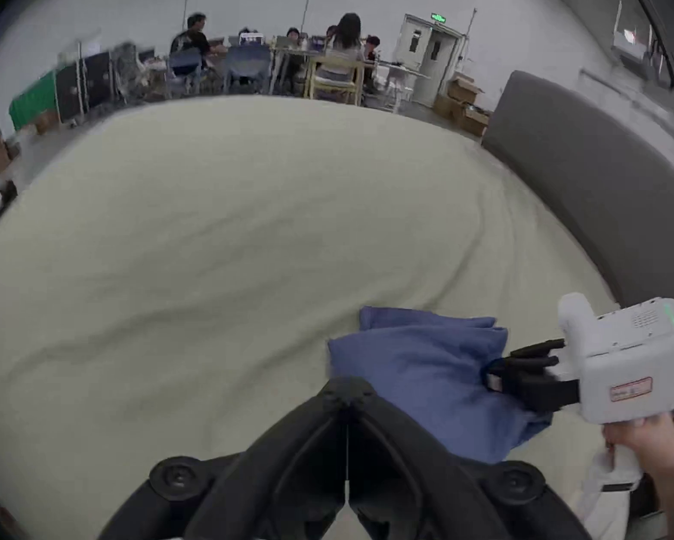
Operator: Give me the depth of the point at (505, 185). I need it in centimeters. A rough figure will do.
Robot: 69 centimeters, roughly.
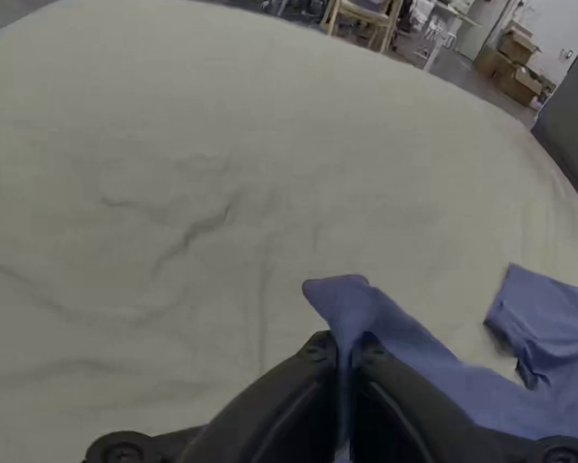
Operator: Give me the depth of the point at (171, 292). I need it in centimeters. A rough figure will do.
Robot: 29 centimeters, roughly.
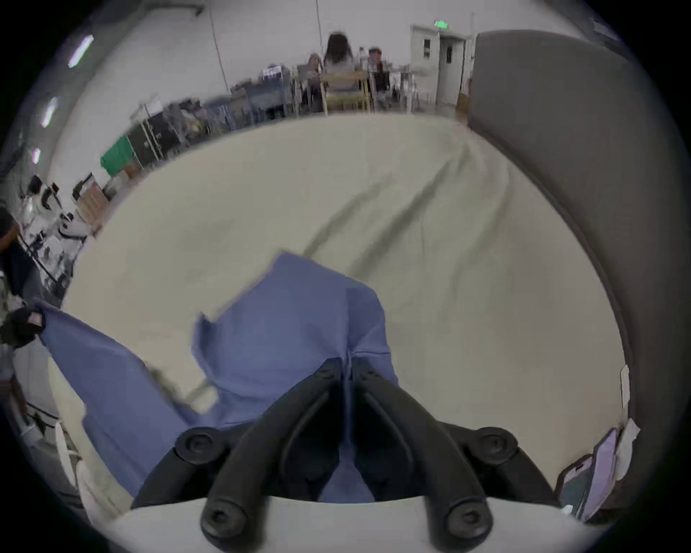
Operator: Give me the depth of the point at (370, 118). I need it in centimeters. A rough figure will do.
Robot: 76 centimeters, roughly.
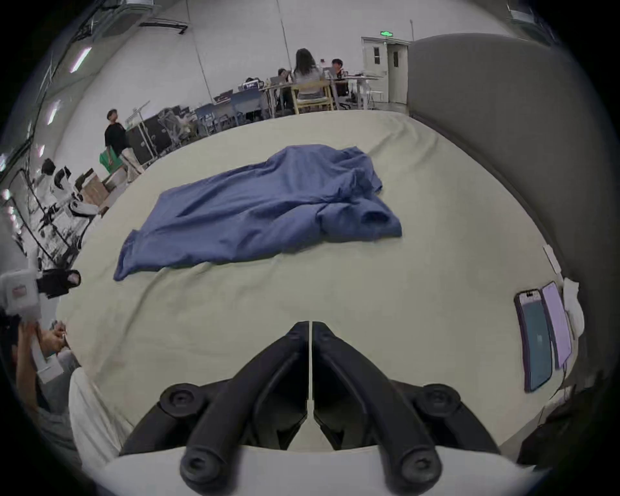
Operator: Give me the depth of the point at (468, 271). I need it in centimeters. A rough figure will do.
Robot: 20 centimeters, roughly.
